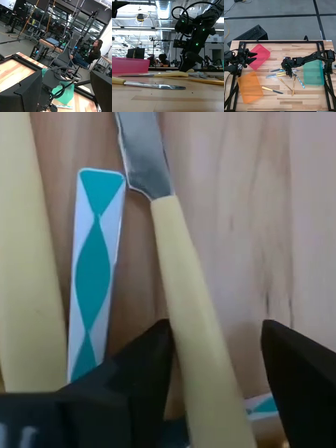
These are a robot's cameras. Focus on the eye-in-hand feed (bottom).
Question: Move the end effector until it points at the blue-patterned handle near x=93, y=272 — how far in each direction, sideways and vertical?
Answer: 0.041 m left; 0.026 m up

Question: Do we move right or left to line up with the yellow knife handle near x=189, y=317?
Answer: left

Question: distance from camera to the blue-patterned handle near x=93, y=272?
Answer: 0.094 m

Question: distance from camera to the yellow knife handle near x=189, y=317?
Answer: 0.093 m

